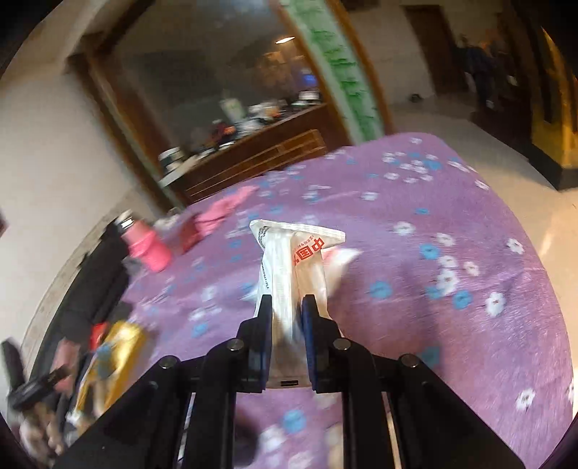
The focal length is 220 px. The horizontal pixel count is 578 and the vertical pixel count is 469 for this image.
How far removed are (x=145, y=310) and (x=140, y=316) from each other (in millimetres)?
20

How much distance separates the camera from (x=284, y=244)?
0.132m

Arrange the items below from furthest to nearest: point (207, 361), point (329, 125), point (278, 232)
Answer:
point (329, 125) > point (278, 232) > point (207, 361)

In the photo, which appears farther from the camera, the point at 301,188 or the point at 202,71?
the point at 202,71

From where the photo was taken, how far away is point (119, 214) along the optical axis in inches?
56.42

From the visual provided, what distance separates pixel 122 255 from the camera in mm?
1192

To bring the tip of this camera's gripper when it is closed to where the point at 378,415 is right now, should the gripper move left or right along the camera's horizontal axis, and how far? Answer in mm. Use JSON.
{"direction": "right", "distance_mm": 24}

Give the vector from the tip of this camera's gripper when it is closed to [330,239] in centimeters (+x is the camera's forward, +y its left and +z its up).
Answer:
(2.5, -2.8, 3.9)

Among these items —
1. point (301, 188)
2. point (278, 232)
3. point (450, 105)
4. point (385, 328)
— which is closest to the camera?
point (278, 232)

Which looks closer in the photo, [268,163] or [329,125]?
[329,125]

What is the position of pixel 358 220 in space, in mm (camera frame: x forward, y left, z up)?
(323, -105, 34)

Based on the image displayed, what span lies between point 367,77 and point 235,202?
3.040 feet

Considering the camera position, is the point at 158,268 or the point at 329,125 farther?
the point at 329,125

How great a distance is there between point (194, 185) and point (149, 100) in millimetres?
821

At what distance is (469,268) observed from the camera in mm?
179

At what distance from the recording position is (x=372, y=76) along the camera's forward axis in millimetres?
791

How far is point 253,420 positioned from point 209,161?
1319 millimetres

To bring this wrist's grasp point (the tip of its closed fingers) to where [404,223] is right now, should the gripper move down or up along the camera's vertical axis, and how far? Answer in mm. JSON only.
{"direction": "up", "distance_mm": 62}

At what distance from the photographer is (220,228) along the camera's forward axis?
54.0cm

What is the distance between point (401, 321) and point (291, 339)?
14.1 cm

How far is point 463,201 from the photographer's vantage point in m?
0.245

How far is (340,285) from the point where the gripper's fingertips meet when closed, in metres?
0.146

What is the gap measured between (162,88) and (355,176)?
1.550 metres

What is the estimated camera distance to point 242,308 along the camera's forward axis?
0.997 ft

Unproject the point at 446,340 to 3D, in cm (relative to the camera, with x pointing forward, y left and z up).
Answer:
(15.2, -14.5, -8.9)

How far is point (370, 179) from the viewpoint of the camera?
1.331 ft

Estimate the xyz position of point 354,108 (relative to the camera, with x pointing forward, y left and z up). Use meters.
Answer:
(1.032, -0.370, 0.749)
